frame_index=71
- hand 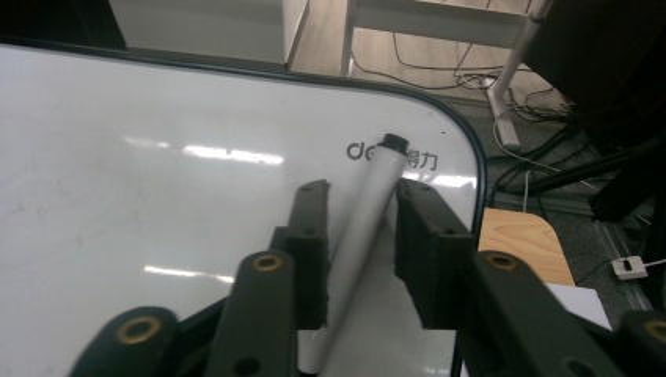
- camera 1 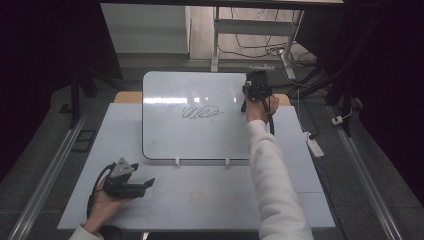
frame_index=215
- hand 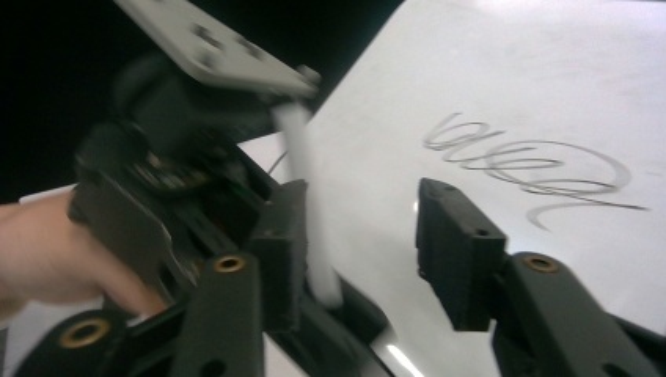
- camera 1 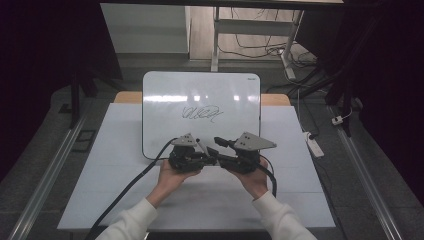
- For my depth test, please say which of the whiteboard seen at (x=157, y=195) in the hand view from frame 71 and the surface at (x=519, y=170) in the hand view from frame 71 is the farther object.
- the surface at (x=519, y=170) in the hand view from frame 71
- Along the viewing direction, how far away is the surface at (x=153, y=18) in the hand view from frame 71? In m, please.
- 1.39 m
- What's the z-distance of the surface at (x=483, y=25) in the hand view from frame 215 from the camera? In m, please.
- 0.29 m
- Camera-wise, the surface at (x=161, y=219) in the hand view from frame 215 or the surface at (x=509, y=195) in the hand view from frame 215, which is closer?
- the surface at (x=161, y=219) in the hand view from frame 215
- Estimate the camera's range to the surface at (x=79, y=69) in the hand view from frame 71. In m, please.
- 0.11 m
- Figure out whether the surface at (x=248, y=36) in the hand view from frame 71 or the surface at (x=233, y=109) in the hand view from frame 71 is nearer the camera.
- the surface at (x=233, y=109) in the hand view from frame 71
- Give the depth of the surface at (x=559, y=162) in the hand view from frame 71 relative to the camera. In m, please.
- 1.46 m
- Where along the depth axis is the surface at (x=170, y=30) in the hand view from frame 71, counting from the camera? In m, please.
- 1.43 m
